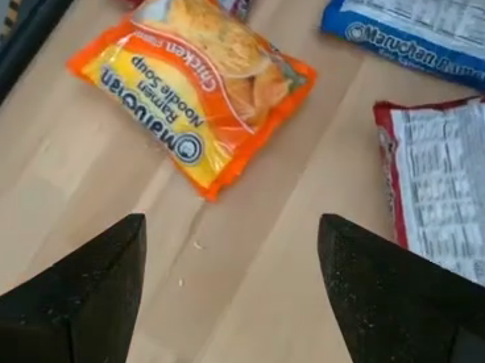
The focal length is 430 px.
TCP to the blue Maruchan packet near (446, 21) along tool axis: 216 millimetres
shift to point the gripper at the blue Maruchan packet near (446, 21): right 169 millimetres and up 43 millimetres
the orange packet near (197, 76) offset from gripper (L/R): left 7 millimetres
